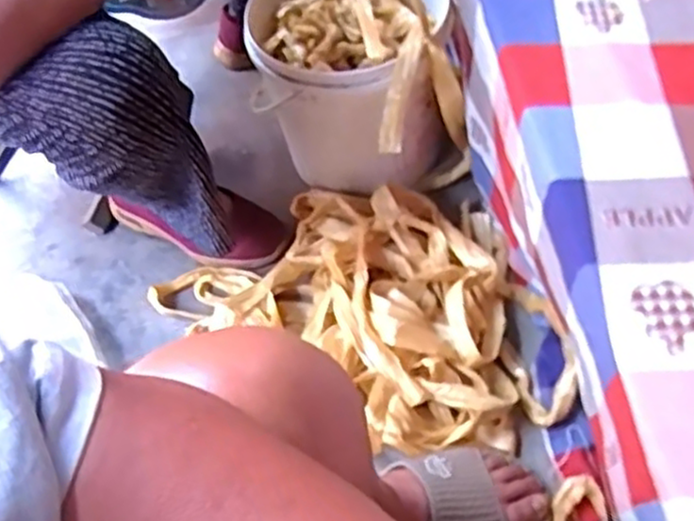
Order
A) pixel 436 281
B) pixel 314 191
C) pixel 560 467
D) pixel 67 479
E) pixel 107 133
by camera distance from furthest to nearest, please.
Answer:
pixel 314 191, pixel 436 281, pixel 560 467, pixel 107 133, pixel 67 479

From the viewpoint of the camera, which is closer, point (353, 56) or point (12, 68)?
point (12, 68)

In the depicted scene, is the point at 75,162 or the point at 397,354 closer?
the point at 75,162

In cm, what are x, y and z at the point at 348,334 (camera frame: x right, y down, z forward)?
(0.2, 8.5, 84.1)

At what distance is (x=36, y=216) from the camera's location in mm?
1082

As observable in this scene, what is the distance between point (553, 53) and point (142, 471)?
49.2 cm

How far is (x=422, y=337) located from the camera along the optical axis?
797mm

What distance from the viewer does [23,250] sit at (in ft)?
3.489

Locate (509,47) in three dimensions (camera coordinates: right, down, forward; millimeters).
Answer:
(141, -185, 620)

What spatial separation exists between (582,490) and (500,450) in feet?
0.294

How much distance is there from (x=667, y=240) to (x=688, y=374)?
99mm

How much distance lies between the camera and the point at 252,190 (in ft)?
3.570

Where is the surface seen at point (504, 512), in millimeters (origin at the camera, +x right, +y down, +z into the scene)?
(155, 246, 727)

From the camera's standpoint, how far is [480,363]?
2.628 feet

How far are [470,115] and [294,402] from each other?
552 mm

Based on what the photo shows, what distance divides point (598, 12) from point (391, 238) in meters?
0.367

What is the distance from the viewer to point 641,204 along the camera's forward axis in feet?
1.686

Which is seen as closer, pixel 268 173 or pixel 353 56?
pixel 353 56

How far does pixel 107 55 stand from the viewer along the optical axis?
0.569 m

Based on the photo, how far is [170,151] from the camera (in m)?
0.642

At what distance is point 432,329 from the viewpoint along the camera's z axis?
32.05 inches

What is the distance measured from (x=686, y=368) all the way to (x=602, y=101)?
238mm

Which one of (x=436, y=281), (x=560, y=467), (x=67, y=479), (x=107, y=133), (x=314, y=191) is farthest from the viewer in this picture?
(x=314, y=191)
